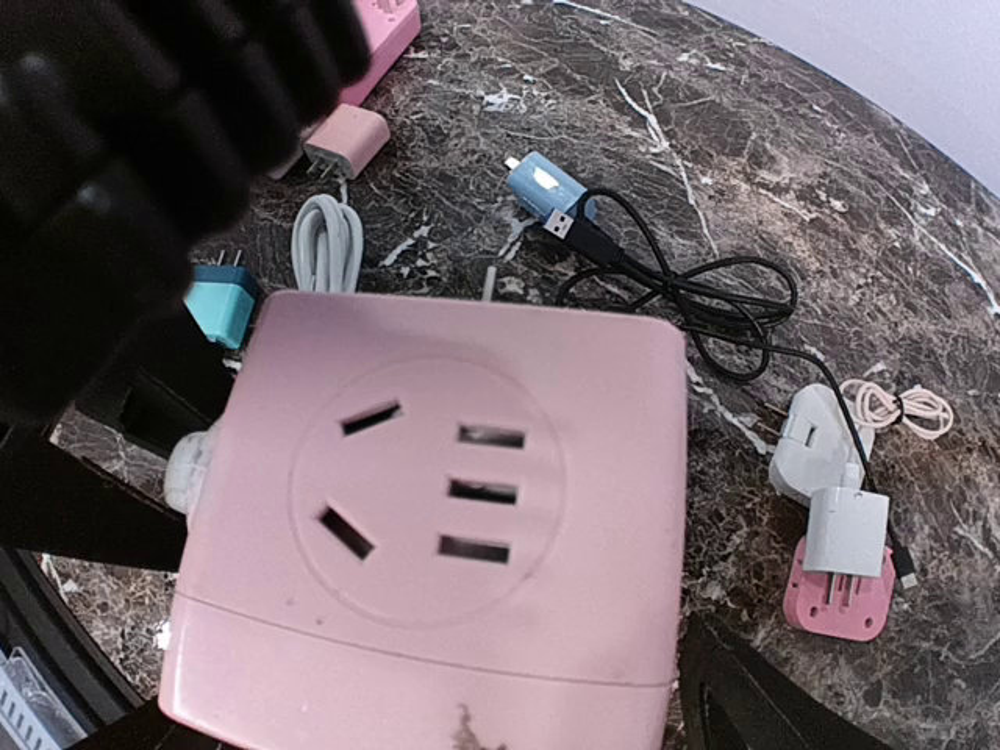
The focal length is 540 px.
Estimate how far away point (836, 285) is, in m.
0.301
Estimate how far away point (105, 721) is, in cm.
22.1
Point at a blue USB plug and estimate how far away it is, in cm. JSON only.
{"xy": [542, 188], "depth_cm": 27.9}
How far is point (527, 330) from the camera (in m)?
0.063
